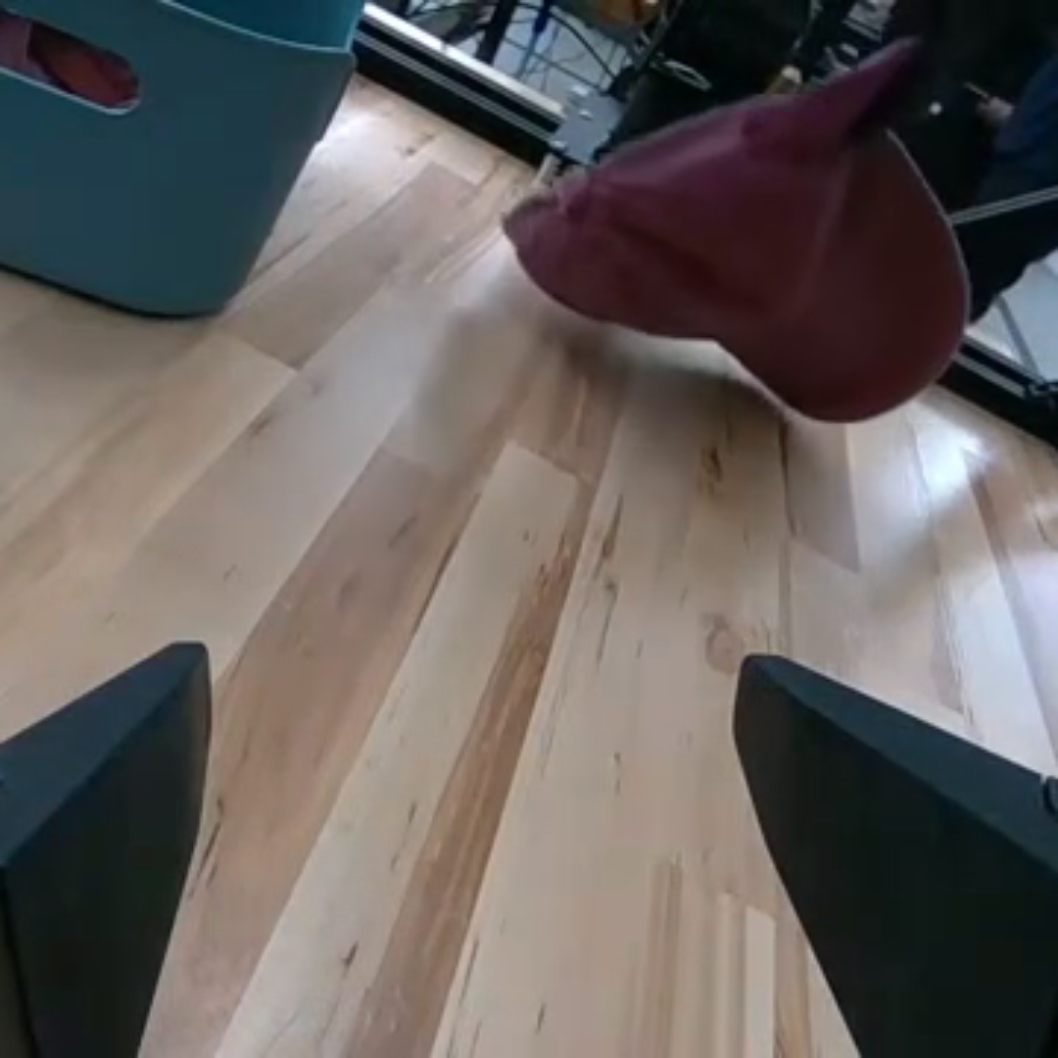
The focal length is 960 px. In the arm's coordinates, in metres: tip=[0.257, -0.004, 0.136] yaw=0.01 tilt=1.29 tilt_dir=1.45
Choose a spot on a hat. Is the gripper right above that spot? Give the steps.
Hat: at (762, 239)
Going straight down, the gripper lands: below the image
Gap right in the image ≈ 0.160 m
Gap up in the image ≈ 0.343 m
Image right, in the arm's axes = (cos(yaw), sin(yaw)) = (cos(0.01), sin(0.01)) = (1.000, 0.010)
Image up, in the arm's axes = (-sin(yaw), cos(yaw)) = (-0.010, 1.000)
Move = gap right * image right + gap up * image up = 0.160 * (1.000, 0.010) + 0.343 * (-0.010, 1.000) = (0.157, 0.345) m
Target = tip + move = (0.257, -0.004) + (0.157, 0.345) = (0.414, 0.341) m
Distance to move = sqrt(0.157^2 + 0.345^2) = 0.379 m
Lined up (within 0.02 m)? 0.379 >= 0.02, so no
